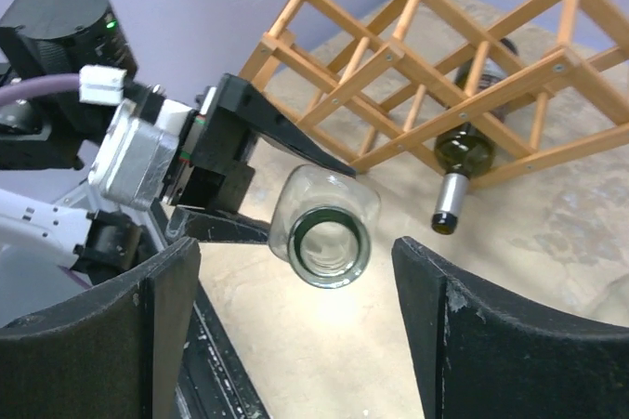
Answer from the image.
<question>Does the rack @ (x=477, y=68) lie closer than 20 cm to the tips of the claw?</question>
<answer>No</answer>
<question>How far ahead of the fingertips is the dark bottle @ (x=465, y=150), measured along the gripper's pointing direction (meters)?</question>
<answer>Roughly 0.264 m ahead of the tips.</answer>
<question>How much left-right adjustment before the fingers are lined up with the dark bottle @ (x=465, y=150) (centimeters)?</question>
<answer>Around 19.8 cm right.</answer>
